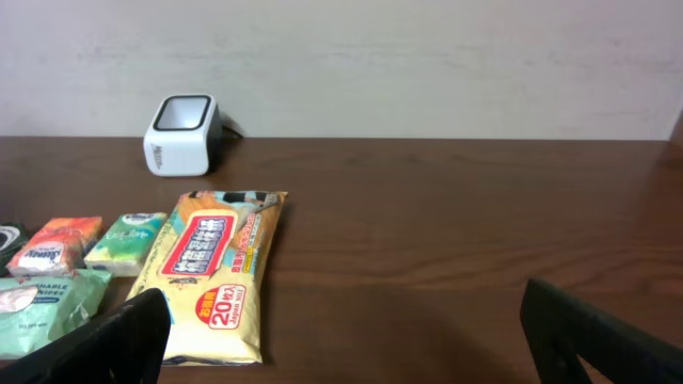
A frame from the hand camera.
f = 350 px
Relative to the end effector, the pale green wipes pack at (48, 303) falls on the left.
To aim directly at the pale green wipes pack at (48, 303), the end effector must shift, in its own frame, down.
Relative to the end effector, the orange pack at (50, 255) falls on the left.
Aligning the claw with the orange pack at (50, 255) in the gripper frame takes 26.6 cm left and 11.4 cm down.
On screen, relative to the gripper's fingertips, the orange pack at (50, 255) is higher.
